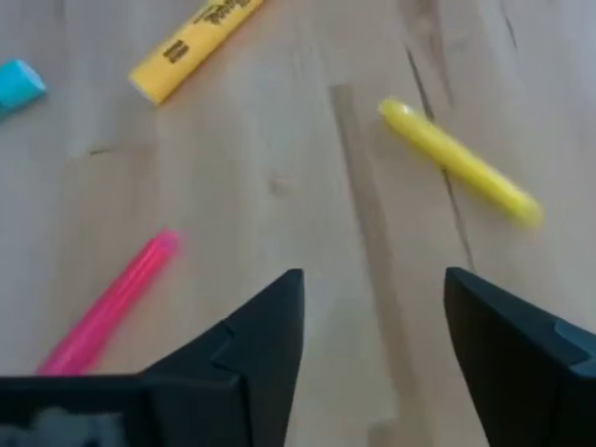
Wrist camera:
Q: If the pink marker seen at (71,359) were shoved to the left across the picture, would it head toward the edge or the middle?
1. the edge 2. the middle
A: 1
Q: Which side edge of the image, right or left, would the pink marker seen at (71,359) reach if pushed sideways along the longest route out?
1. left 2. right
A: 2
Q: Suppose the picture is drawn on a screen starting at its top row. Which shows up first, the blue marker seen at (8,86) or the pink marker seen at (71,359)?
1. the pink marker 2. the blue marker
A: 2
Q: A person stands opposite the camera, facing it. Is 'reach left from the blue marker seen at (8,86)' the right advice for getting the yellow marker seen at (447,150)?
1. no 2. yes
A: 2
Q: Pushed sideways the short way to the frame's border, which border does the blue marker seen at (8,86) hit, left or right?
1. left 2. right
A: 1
